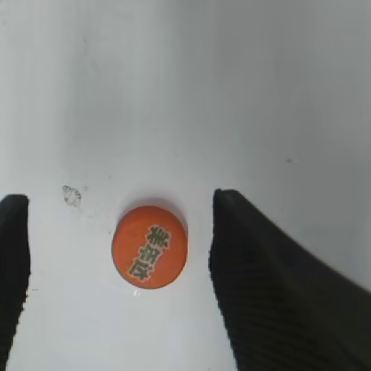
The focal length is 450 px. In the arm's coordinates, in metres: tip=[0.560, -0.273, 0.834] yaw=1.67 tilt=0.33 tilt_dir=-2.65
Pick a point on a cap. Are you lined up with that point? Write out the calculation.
Cap: at (150, 247)
Where the gripper would land: (137, 181)
Offset right in the image ≈ 0.005 m
Offset up in the image ≈ -0.022 m
Image right, in the arm's axes = (cos(yaw), sin(yaw)) = (cos(1.67), sin(1.67)) = (-0.099, 0.995)
Image up, in the arm's axes = (-sin(yaw), cos(yaw)) = (-0.995, -0.099)
Move = offset right × image right + offset up × image up = 0.005 × (-0.099, 0.995) + (-0.022) × (-0.995, -0.099) = (0.021, 0.007) m
New position = tip + move = (0.560, -0.273) + (0.021, 0.007) = (0.581, -0.266) m
Length of the move = √(0.021² + 0.007²) = 0.022 m
Lined up (within 0.02 m)? 0.022 ≥ 0.02, so no
